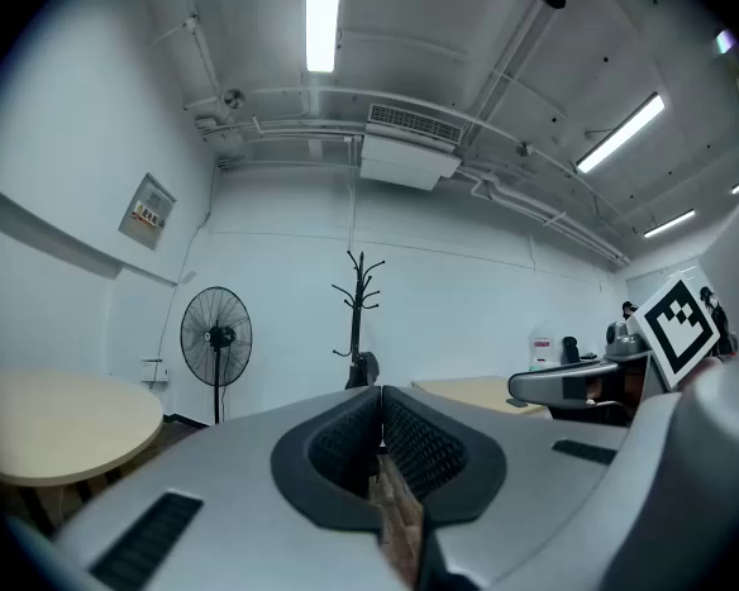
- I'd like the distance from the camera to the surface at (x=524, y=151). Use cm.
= 132
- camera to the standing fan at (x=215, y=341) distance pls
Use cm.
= 135
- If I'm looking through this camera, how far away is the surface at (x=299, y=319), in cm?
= 182
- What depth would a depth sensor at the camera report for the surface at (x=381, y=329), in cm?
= 190
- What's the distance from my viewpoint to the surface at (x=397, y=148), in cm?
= 162
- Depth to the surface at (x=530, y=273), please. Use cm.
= 233
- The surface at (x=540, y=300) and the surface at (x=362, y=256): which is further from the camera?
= surface at (x=540, y=300)
